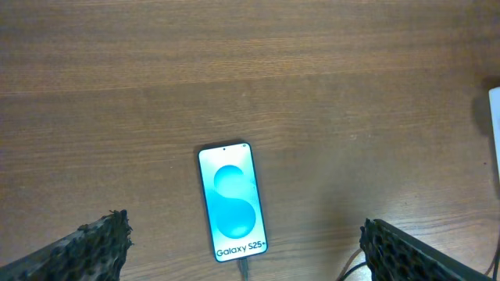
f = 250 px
Right now, the phone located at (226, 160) is 10.2 inches from the gripper tips.
